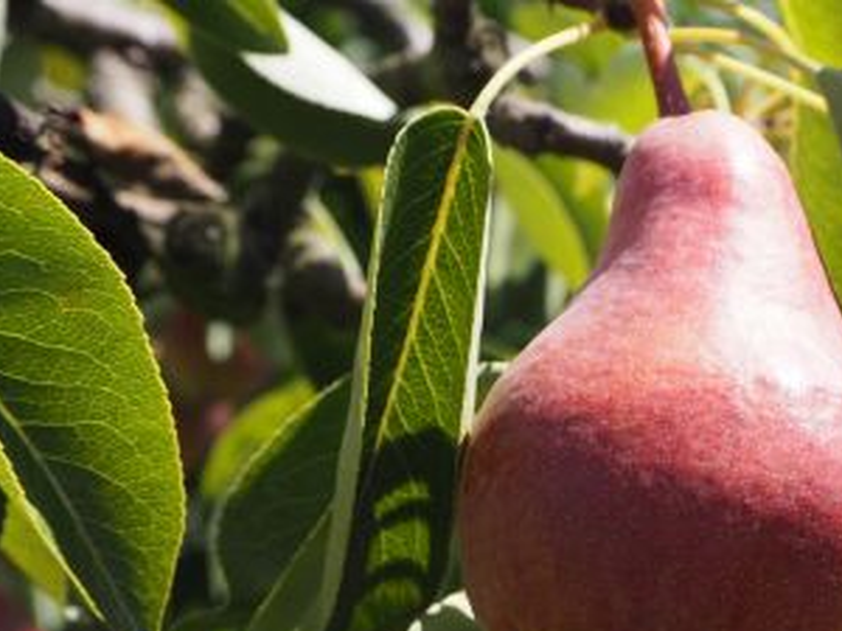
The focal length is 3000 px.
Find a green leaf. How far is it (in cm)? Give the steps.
Location: (413, 377)
Endpoints: (374, 629), (453, 107)
Apparent size = √((453 - 374)² + (629 - 107)²) = 528 px
Real size ≈ 7.9 cm
Depth = focal length · real size / apparent size = 3000 · 7.9 / 528 = 44.9 cm
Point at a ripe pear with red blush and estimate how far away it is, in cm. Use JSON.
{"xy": [697, 478], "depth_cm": 40.0}
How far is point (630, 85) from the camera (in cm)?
63.9
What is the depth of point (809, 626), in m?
0.403
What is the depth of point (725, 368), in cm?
41.1
